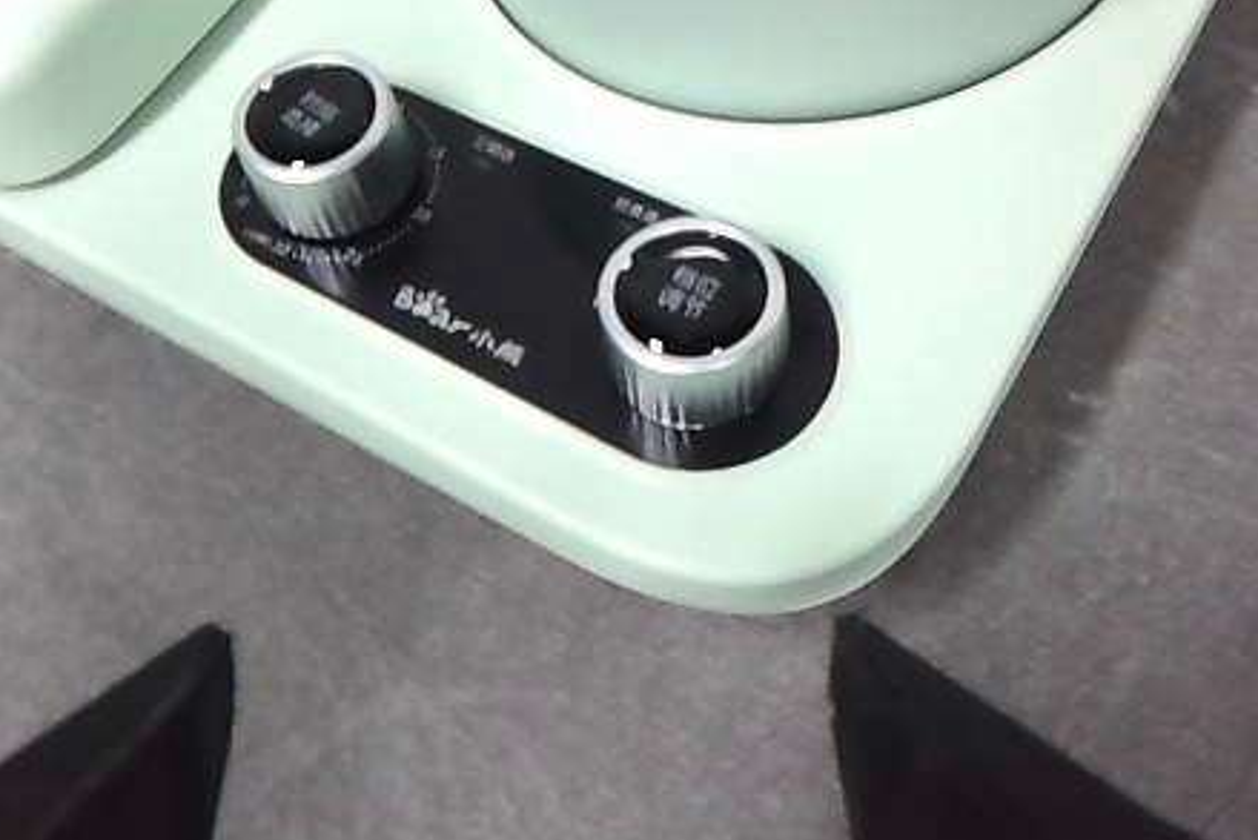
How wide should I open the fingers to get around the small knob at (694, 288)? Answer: 3.1 cm
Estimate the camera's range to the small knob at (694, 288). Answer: 22.3 cm
